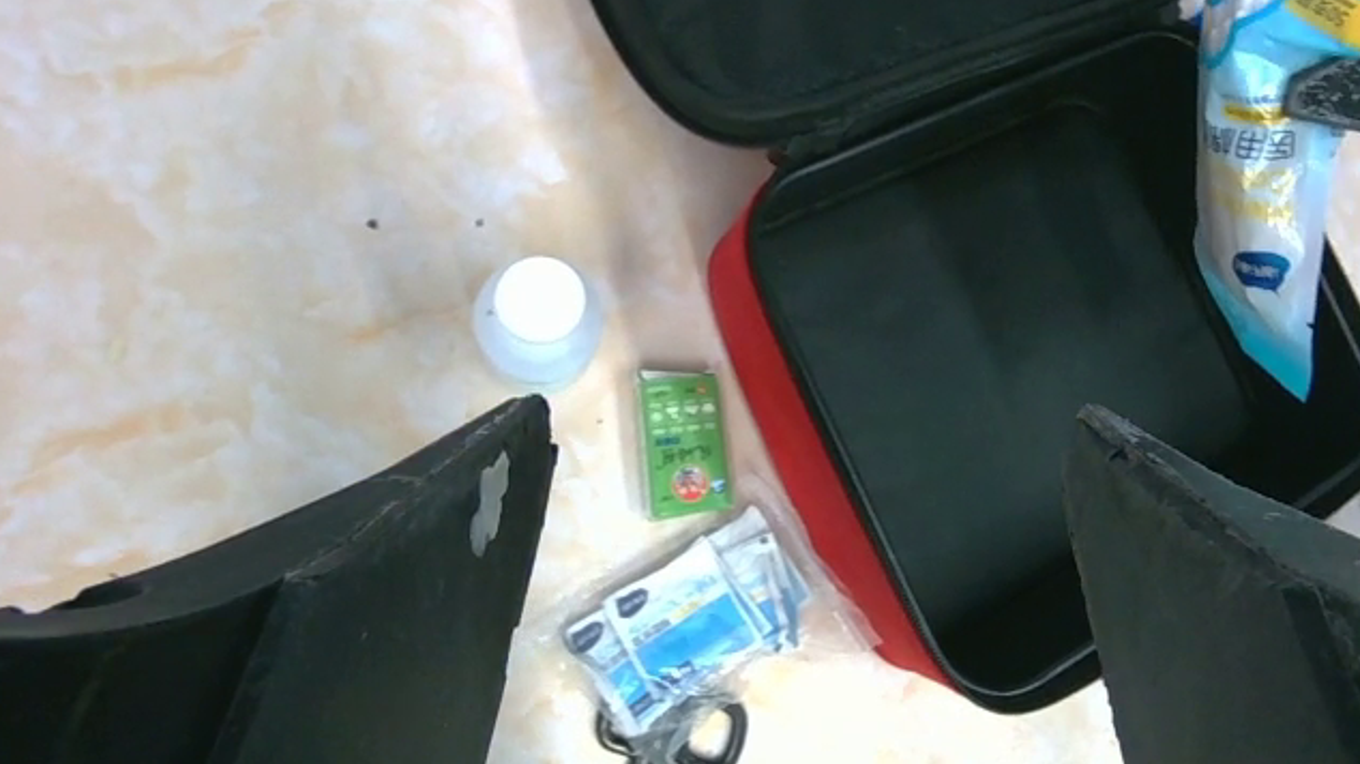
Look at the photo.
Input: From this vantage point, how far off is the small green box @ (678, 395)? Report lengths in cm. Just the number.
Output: 39.3
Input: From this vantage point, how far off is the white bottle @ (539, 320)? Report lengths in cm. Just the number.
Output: 30.4
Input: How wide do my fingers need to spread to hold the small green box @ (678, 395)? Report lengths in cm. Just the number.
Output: 3.3
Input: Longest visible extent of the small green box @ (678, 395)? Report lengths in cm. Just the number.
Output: 5.9
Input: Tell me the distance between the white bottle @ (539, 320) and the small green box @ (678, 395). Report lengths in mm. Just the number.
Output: 101
